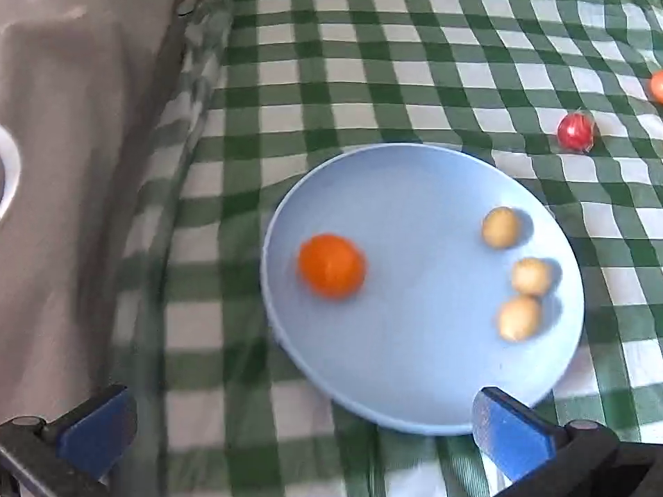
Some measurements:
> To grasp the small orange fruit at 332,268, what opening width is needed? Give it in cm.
It's about 4.0 cm across.
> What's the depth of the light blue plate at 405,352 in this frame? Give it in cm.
I'd estimate 28.6 cm.
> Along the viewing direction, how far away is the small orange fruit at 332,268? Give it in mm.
Close to 286 mm.
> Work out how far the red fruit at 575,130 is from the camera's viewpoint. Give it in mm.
The depth is 375 mm.
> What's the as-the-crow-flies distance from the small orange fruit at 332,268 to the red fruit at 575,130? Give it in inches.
Just about 9.9 in.
